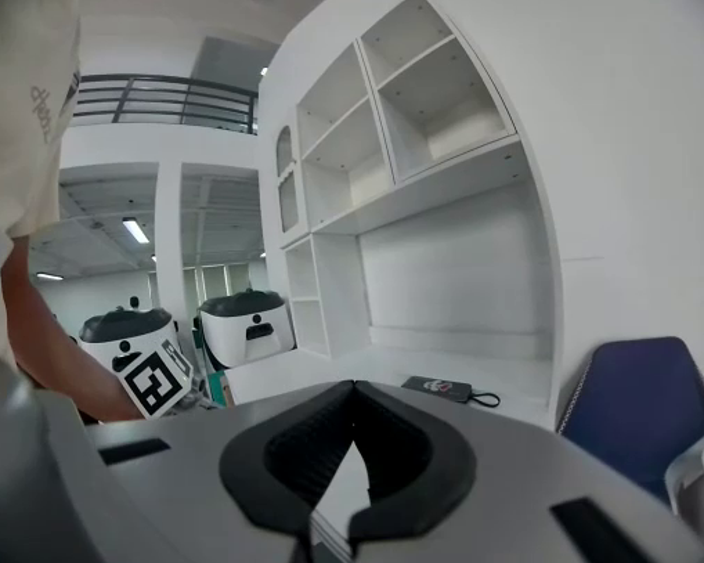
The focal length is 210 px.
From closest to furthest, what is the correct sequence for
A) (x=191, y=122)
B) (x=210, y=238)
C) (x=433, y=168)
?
(x=433, y=168), (x=191, y=122), (x=210, y=238)

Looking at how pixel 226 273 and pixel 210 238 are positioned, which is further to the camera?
pixel 226 273

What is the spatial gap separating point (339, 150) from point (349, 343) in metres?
0.793

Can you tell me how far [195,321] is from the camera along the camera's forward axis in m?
1.263

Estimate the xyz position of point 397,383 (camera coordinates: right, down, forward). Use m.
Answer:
(0.125, 0.284, 0.537)

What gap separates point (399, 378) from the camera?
565 millimetres

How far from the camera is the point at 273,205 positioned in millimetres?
1677

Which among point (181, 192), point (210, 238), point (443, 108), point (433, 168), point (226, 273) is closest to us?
point (433, 168)

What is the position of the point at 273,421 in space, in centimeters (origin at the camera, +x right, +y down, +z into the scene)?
(-2.9, 5.2, 6.7)

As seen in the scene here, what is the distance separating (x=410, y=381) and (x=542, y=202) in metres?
0.475

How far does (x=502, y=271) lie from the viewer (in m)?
0.521

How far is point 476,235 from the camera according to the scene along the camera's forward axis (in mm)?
567

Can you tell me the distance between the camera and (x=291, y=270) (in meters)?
1.001

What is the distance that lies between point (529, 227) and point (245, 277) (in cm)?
661.7

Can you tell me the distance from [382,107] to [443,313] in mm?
663

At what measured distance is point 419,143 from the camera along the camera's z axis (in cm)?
57.4

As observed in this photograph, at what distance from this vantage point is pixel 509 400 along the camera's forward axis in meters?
0.343

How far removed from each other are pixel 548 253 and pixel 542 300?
0.417ft

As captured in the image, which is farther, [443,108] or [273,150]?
[273,150]

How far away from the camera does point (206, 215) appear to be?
9.720 feet

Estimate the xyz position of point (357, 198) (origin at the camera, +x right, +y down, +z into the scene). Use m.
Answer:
(0.024, -0.379, 0.914)

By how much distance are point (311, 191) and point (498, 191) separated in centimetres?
66.6

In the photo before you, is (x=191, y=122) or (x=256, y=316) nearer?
(x=256, y=316)
